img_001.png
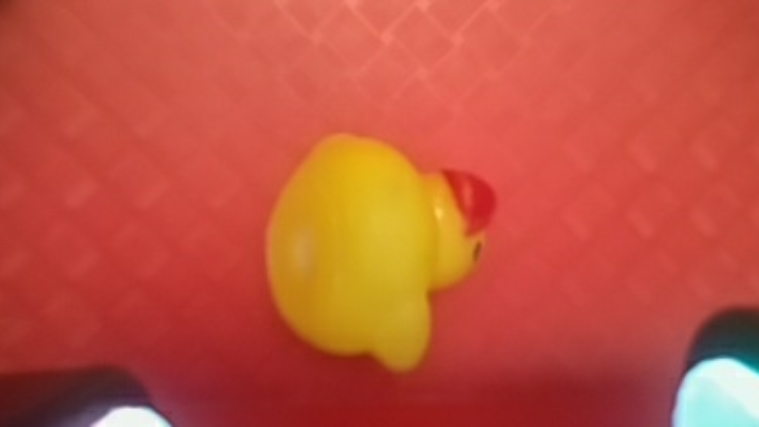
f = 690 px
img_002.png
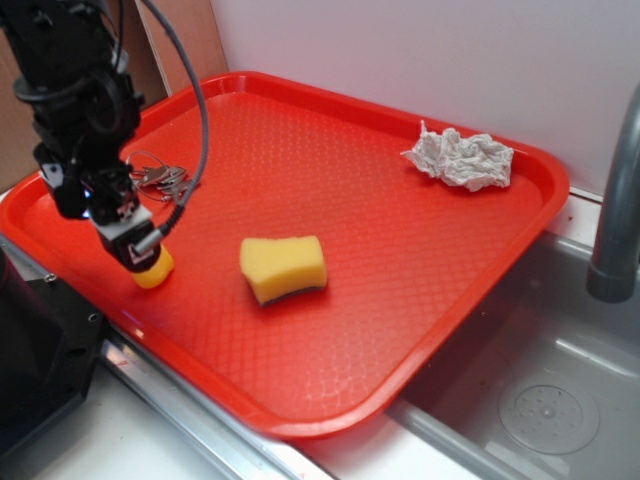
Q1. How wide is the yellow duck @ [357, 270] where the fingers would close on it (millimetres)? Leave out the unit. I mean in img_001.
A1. 28

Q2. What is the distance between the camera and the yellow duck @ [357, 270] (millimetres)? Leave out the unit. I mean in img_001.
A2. 92

